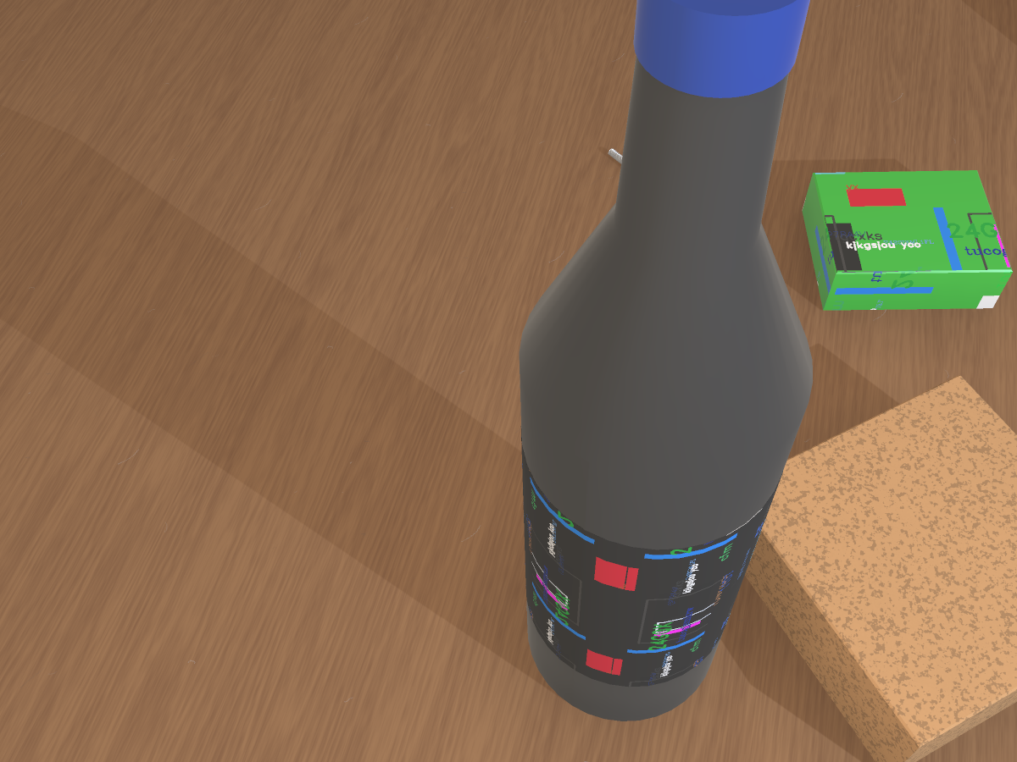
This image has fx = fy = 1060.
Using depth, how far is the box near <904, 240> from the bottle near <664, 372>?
~31.5 cm

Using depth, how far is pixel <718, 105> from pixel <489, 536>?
~29.2 cm

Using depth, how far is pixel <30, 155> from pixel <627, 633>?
~45.3 cm

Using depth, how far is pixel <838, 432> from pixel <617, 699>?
~17.0 cm

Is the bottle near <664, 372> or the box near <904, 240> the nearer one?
the bottle

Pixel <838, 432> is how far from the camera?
~47.9 cm

